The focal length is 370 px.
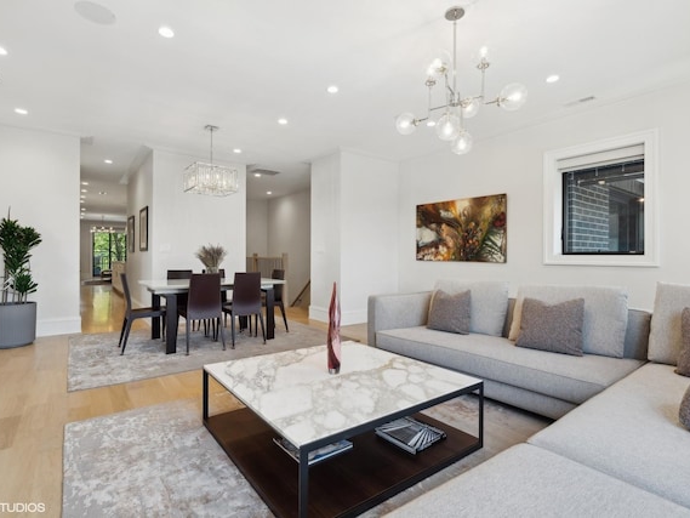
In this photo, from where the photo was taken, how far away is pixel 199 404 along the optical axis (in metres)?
2.62

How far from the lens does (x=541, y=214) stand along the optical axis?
4693 millimetres

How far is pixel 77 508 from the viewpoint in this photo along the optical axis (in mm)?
1517

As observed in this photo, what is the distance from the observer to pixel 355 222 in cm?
611

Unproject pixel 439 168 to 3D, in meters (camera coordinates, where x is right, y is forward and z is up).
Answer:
(1.51, 5.93, 1.46)

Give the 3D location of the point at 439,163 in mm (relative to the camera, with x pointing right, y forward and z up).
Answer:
(1508, 5928, 1535)

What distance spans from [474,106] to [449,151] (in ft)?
10.9

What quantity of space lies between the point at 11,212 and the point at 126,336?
247 cm

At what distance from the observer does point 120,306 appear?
769 cm

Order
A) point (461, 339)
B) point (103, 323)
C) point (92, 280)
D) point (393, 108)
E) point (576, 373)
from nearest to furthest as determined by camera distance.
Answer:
point (576, 373) < point (461, 339) < point (393, 108) < point (103, 323) < point (92, 280)

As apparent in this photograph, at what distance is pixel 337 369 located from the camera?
2.12 m

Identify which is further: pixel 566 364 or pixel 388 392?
pixel 566 364

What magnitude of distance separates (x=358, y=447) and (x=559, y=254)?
3.90 metres

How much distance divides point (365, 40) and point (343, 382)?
2583mm

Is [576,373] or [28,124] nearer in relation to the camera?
[576,373]

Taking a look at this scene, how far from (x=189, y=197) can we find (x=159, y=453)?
16.1 ft

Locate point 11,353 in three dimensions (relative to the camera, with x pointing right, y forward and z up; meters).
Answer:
(-3.67, 3.91, -1.04)

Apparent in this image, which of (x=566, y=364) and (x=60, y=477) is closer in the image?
(x=60, y=477)

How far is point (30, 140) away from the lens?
4726mm

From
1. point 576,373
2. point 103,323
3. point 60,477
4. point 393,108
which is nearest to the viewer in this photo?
point 60,477

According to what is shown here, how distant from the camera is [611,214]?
14.1ft

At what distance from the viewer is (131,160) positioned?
6479 millimetres

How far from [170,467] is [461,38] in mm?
3479
